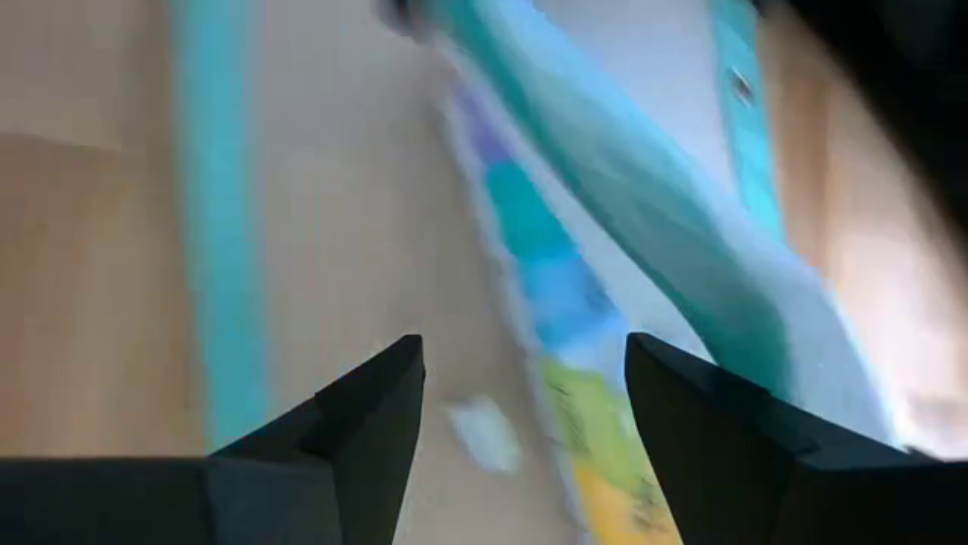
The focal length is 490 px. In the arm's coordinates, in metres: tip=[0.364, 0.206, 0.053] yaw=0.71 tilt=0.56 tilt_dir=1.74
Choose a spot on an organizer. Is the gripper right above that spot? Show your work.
Organizer: at (567, 348)
Where the gripper would land: (461, 347)
Error right in the image ~ 0.038 m
Error up in the image ~ -0.001 m
Image right, in the arm's axes = (cos(yaw), sin(yaw)) = (cos(0.71), sin(0.71)) = (0.758, 0.652)
Image up, in the arm's axes = (-sin(yaw), cos(yaw)) = (-0.652, 0.758)
Move = error right * image right + error up * image up = 0.038 * (0.758, 0.652) + (-0.001) * (-0.652, 0.758) = (0.029, 0.024) m
New position = tip + move = (0.364, 0.206) + (0.029, 0.024) = (0.393, 0.230) m
Length of the move = sqrt(0.029**2 + 0.024**2) = 0.038 m
Lined up (within 0.02 m)? 0.038 >= 0.02, so no
